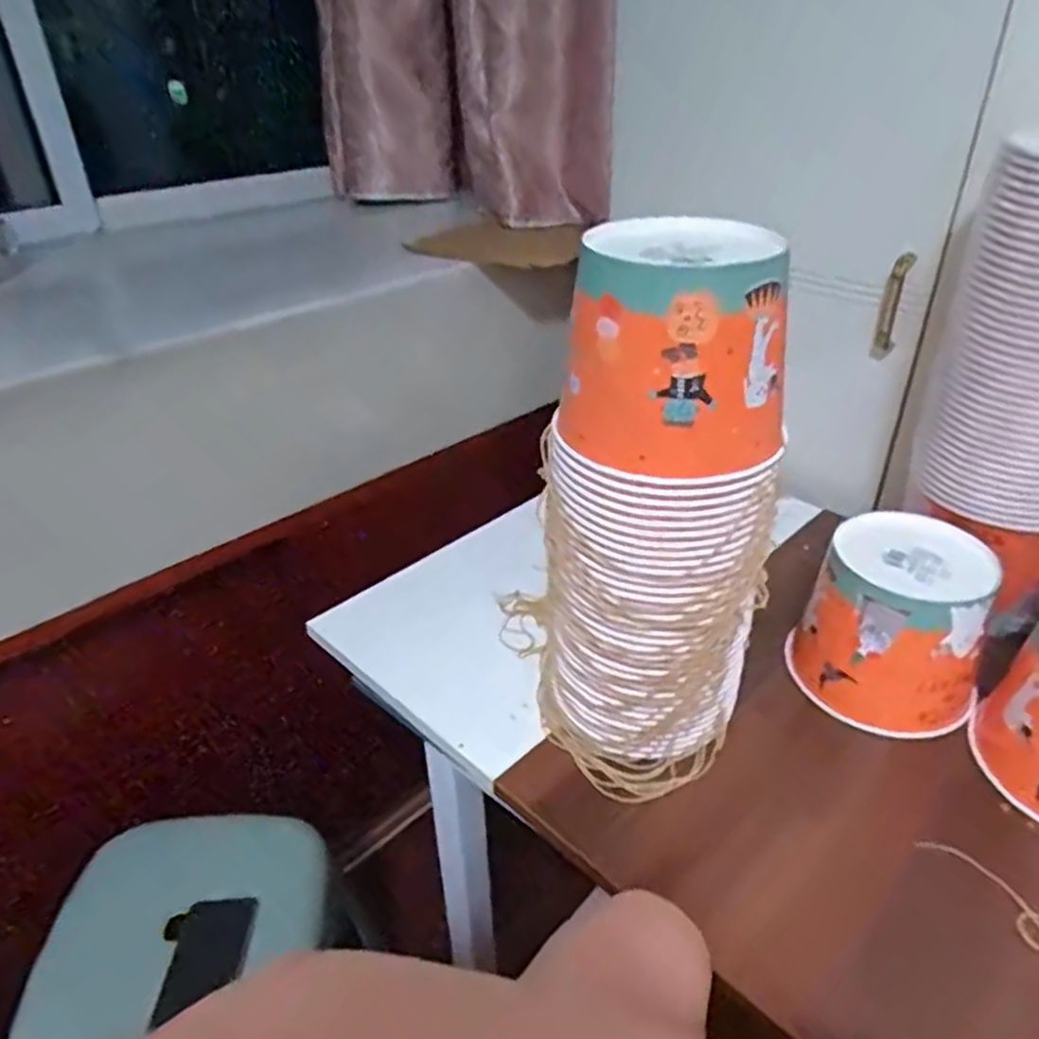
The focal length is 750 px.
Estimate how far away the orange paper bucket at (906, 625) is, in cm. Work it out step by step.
Edges: (943, 521), (859, 729)
Physical size ≈ 19.8 cm
Size in the image = sqrt((943 - 859)^2 + (729 - 521)^2) = 224 px
Distance from the camera = focal length * physical size / size in the image = 750 * 19.8 / 224 = 66.3 cm
